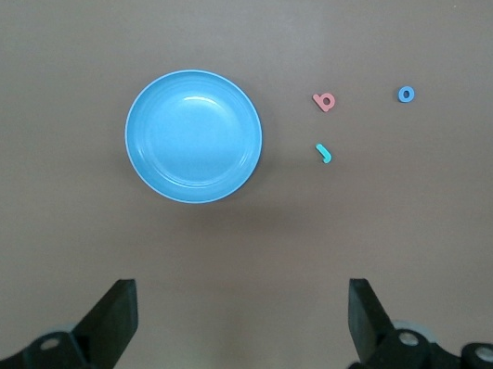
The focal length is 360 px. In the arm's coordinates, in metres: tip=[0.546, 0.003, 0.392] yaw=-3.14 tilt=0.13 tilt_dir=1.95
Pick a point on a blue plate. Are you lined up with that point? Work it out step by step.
Blue plate: at (192, 125)
Going straight down, the gripper lands at: (247, 137)
Offset right in the image ≈ -0.082 m
Offset up in the image ≈ 0.020 m
Image right, in the arm's axes = (cos(yaw), sin(yaw)) = (cos(-3.14), sin(-3.14)) = (-1.000, -0.002)
Image up, in the arm's axes = (-sin(yaw), cos(yaw)) = (0.002, -1.000)
Move = offset right × image right + offset up × image up = -0.082 × (-1.000, -0.002) + 0.020 × (0.002, -1.000) = (0.082, -0.020) m
Target = tip + move = (0.546, 0.003) + (0.082, -0.020) = (0.628, -0.017) m
Distance to move = √(0.082² + (-0.020)²) = 0.084 m
Lined up (within 0.02 m)? 0.084 ≥ 0.02, so no
